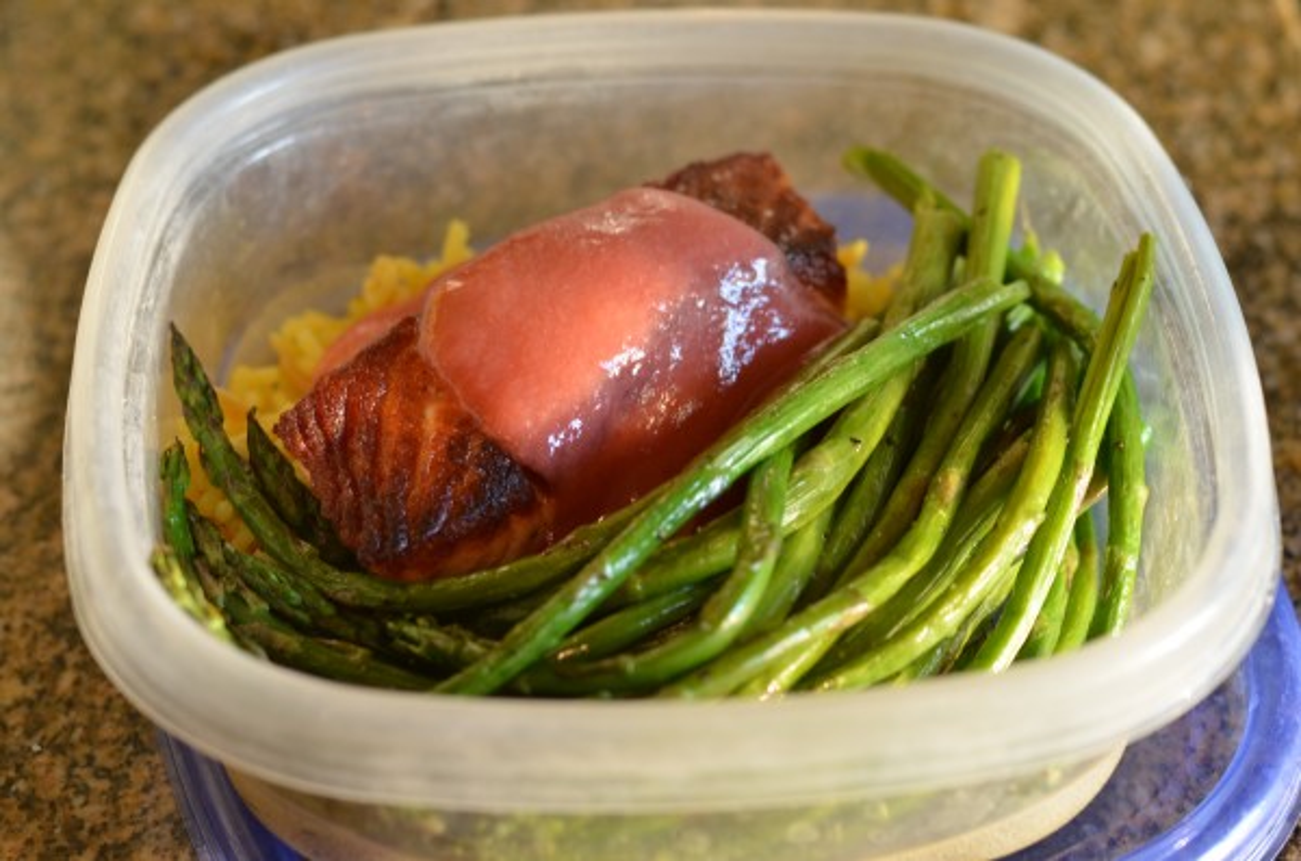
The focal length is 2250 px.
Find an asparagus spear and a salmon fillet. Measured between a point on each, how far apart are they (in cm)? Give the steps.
Asparagus spear: pixel (731, 467), depth ≈ 32.2 cm
Salmon fillet: pixel (527, 354), depth ≈ 34.5 cm
Gap across the image ≈ 3.5 cm
Depth gap = 34.5 - 32.2 = 2.3 cm
Distance = sqrt(gap across the image^2 + depth gap^2) = sqrt(3.5^2 + 2.3^2) = 4.2 cm
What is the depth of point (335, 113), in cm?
41.2
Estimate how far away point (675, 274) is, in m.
0.358
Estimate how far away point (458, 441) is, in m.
0.339
